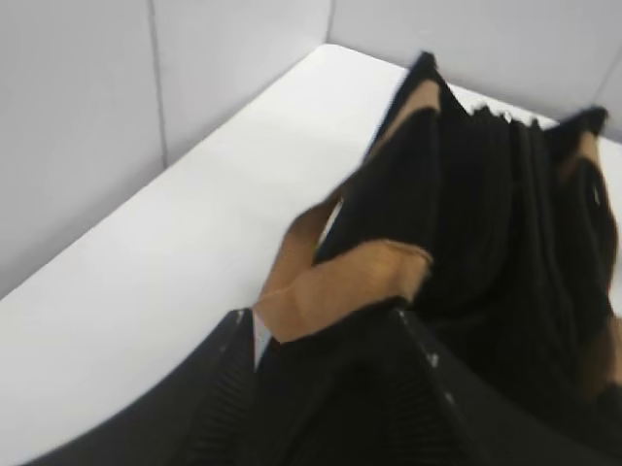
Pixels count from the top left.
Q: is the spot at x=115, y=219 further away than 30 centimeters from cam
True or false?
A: True.
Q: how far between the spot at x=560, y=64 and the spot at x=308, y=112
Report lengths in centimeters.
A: Roughly 37.6 centimeters.
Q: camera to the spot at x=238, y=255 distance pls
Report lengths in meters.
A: Roughly 0.374 meters.
